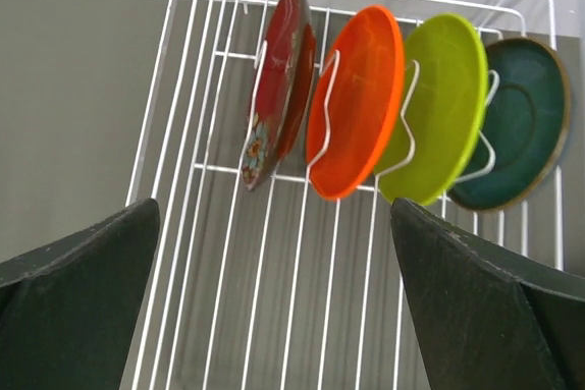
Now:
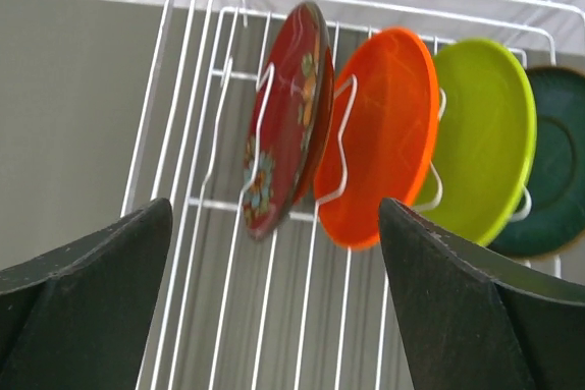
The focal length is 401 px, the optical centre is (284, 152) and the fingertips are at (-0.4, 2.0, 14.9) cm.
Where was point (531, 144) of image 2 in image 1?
[485, 106]
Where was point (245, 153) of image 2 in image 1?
[245, 123]
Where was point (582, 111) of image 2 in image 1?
[540, 78]
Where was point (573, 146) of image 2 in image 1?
[533, 108]
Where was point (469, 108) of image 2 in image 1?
[438, 79]
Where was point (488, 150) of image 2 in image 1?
[453, 110]
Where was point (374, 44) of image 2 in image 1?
[355, 23]
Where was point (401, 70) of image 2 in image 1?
[376, 45]
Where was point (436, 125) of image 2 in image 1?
[406, 92]
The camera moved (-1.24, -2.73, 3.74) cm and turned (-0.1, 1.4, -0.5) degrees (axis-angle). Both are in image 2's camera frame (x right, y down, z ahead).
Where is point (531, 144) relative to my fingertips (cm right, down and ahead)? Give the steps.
Same point in image 1: (485, 106)
Lens distortion: small
Without the rotation = (485, 106) rotated by (0.1, -1.4, 0.5) degrees = (473, 108)
Parallax in x = 473 - 531 = -58 px
Pixels from centre = 473 - 284 = 189 px
Depth = (focal length * move right - pixels from centre * move ahead) / parallax = (401 * (-1.24) - 189 * 3.74) / (-58) = (-497.24 - 706.86) / (-58) = -1204.1 / (-58) = 20.8 cm
Right of the camera ≈ 13.0 cm
Down from the camera ≈ -0.4 cm
Offset = (right, down, depth) - fingertips = (13.0, -0.4, 20.8) - (-0.4, 2.0, 14.9) = (13.4, -2.4, 5.9) cm
Between the fingers? no
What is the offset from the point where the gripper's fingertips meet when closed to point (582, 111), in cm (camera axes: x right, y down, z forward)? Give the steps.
Same point in image 1: (540, 78)
Lens distortion: small
Without the rotation = (540, 78) rotated by (0.1, -1.4, 0.5) degrees = (527, 81)
Parallax in x = 527 - 582 = -55 px
Pixels from centre = 527 - 284 = 243 px
Depth = (focal length * move right - pixels from centre * move ahead) / parallax = (401 * (-1.24) - 243 * 3.74) / (-55) = (-497.24 - 908.82) / (-55) = -1406.06 / (-55) = 25.6 cm
Right of the camera ≈ 19.3 cm
Down from the camera ≈ -2.6 cm
Offset = (right, down, depth) - fingertips = (19.3, -2.6, 25.6) - (-0.4, 2.0, 14.9) = (19.7, -4.6, 10.7) cm
Between the fingers? no
